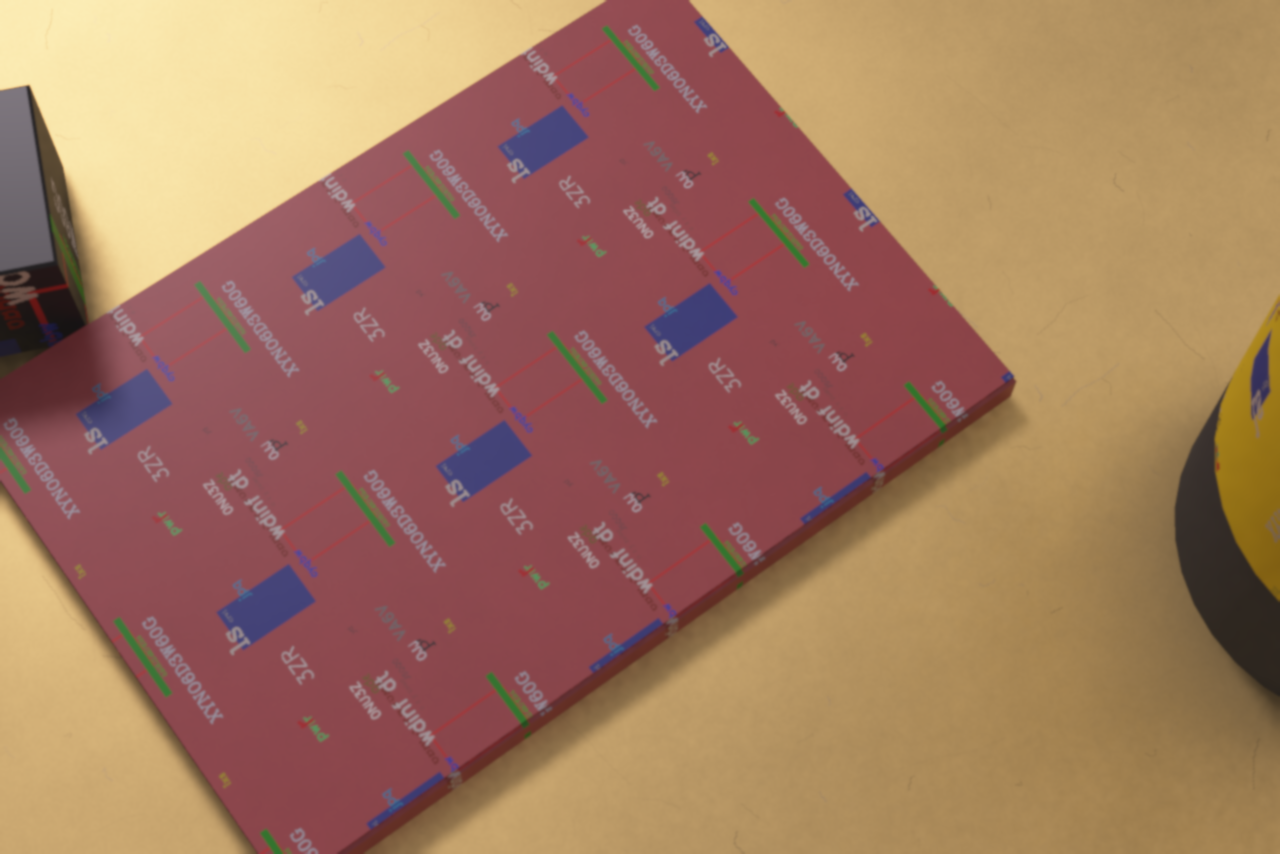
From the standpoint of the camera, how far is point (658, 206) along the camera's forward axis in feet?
1.87

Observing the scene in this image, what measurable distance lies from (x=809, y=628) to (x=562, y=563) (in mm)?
55

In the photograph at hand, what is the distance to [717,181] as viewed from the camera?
573 millimetres

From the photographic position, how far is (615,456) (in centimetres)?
54.7

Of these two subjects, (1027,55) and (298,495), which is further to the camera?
(1027,55)

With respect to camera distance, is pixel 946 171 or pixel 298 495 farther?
pixel 946 171

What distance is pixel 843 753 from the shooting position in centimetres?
53.2

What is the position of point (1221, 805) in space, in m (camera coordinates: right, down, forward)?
(0.122, 0.080, 0.528)

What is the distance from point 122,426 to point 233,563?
4.1 centimetres

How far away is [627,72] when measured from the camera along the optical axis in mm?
584

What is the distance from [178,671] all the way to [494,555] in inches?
2.78

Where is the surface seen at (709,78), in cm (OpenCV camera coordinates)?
(1.6, -8.1, 58.3)

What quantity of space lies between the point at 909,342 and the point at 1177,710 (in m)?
0.10

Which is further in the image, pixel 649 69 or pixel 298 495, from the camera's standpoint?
pixel 649 69

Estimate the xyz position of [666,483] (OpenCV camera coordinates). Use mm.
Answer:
(6, 12, 544)

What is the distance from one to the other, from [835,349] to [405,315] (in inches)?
3.78

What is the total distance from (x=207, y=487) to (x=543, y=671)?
84mm

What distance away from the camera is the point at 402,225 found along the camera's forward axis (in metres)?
0.57

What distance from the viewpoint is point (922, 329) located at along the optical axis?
0.56 m

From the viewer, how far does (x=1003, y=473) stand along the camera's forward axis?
557 mm

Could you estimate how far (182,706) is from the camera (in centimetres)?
52.3
